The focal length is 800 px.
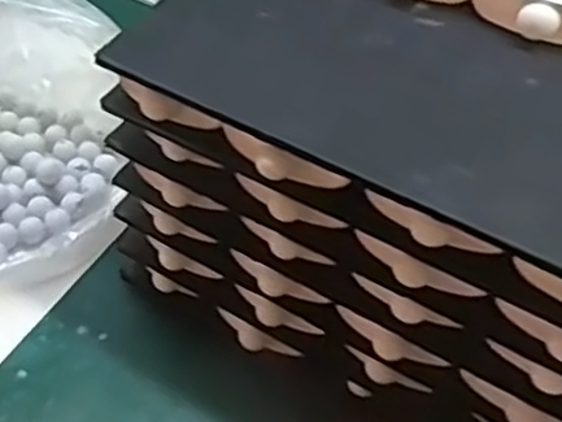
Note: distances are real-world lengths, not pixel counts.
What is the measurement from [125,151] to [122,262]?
0.339 ft

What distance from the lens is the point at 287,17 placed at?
37.5 cm

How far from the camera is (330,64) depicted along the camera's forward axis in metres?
0.356

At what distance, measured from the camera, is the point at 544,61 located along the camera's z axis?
36.4 centimetres

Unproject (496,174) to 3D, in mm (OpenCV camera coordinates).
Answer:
(77, -13, 319)

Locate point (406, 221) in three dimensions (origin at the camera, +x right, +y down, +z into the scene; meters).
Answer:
(0.046, 0.004, 0.322)

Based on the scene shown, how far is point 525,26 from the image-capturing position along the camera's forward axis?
0.363 metres

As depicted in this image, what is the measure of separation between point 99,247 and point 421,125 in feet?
0.706

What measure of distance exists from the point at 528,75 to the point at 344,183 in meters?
0.089

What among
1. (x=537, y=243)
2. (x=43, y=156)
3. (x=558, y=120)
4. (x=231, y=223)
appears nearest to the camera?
(x=537, y=243)

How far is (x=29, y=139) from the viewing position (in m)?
0.514

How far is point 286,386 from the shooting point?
486 mm

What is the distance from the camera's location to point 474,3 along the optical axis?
37.9 cm

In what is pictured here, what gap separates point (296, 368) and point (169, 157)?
18.3cm

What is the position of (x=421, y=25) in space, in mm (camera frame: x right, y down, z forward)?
(60, -82, 378)

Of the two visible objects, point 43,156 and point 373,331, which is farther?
point 43,156

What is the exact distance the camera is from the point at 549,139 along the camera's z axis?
334 millimetres

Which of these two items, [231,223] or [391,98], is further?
[231,223]

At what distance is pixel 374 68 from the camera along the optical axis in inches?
14.04

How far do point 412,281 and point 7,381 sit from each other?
0.220 meters

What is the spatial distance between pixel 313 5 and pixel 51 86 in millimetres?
236

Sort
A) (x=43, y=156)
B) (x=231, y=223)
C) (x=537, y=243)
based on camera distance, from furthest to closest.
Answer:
(x=43, y=156) → (x=231, y=223) → (x=537, y=243)

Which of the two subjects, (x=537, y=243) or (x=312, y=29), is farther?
(x=312, y=29)
